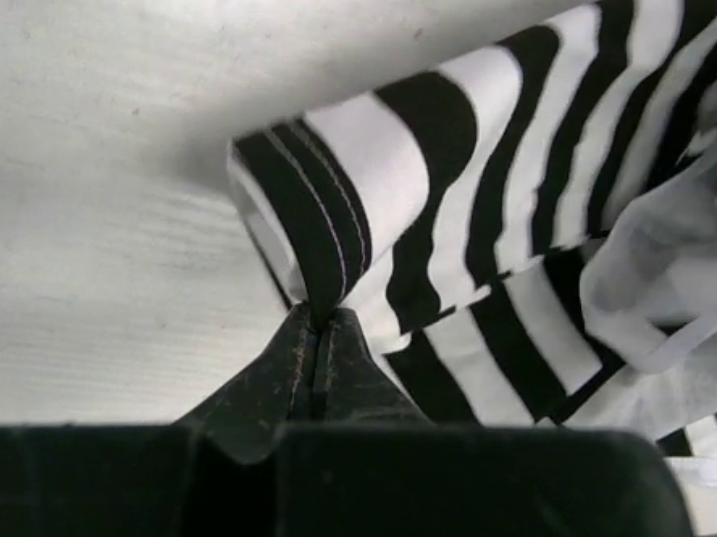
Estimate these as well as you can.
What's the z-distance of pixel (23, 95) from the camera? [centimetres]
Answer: 15.8 centimetres
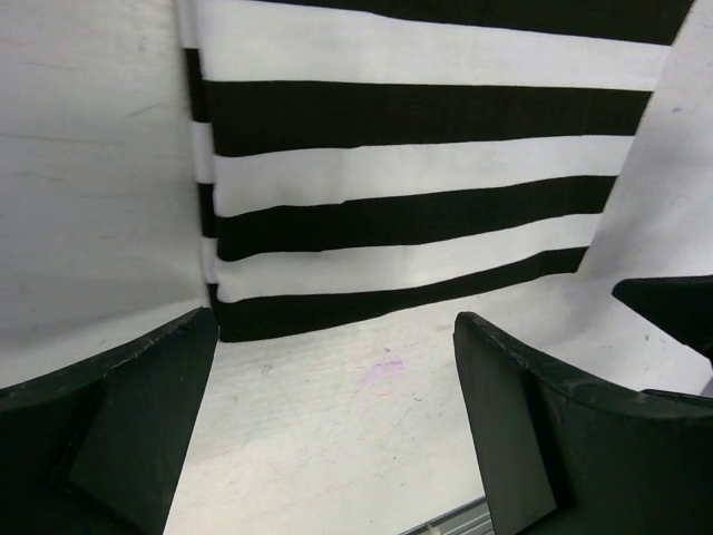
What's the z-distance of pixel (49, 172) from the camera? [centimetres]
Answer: 12.0 centimetres
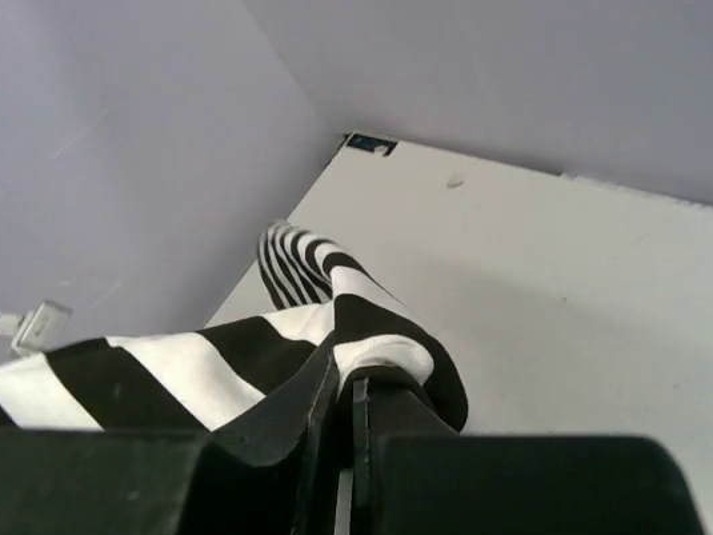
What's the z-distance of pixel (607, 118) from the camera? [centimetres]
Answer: 58.6 centimetres
